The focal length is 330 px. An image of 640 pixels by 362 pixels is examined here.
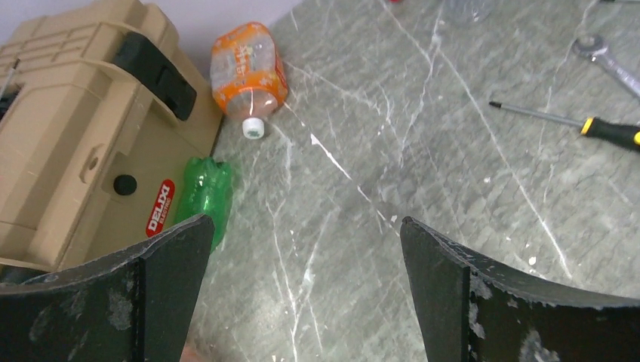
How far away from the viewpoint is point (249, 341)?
37.3 cm

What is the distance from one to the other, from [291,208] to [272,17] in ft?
1.303

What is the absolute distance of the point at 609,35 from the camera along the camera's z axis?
39.1cm

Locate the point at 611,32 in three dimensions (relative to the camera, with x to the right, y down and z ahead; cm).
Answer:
(35.5, -18.3, 39.2)

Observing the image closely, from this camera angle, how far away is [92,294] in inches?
2.79

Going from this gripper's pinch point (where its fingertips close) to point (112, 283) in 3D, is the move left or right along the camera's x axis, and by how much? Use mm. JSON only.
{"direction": "left", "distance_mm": 44}

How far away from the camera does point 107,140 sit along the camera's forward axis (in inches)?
12.67

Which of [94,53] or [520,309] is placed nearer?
[520,309]

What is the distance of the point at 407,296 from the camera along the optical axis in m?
0.340

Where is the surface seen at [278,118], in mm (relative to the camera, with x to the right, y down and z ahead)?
(-64, -102, 509)

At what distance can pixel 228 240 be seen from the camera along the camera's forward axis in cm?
44.0

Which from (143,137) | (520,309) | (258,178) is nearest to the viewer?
(520,309)

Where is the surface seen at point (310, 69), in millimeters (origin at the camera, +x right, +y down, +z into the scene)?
(-14, -185, 532)

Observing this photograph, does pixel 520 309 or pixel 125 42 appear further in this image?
pixel 125 42

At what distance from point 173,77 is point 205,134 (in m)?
0.112

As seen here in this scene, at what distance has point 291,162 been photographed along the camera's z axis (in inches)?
18.21

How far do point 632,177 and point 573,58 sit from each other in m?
0.164

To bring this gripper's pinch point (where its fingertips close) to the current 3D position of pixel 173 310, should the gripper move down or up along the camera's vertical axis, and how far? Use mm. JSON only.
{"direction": "down", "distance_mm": 26}

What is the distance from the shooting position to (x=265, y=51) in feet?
1.614

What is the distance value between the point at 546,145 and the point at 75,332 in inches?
16.84

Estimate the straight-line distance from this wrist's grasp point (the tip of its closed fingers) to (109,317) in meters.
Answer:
0.086

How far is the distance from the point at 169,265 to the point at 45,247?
256 millimetres

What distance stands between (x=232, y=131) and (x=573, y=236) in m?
0.462

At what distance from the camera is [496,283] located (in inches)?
2.91

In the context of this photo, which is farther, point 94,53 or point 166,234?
point 94,53

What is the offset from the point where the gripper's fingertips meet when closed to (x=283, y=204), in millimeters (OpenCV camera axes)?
(-42, 12, 288)

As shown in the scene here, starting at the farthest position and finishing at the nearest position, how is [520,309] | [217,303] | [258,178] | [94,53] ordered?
[258,178] > [217,303] > [94,53] > [520,309]
